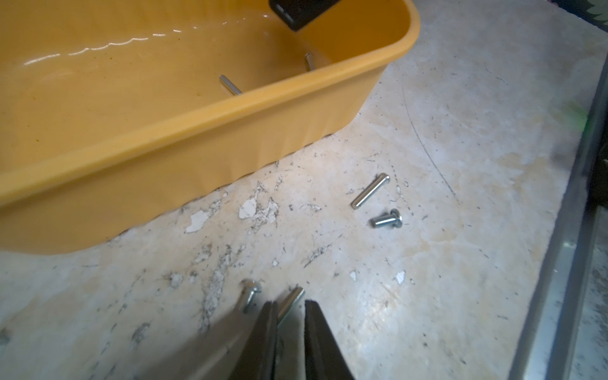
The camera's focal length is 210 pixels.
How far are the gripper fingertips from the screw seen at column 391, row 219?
That's about 8.0cm.

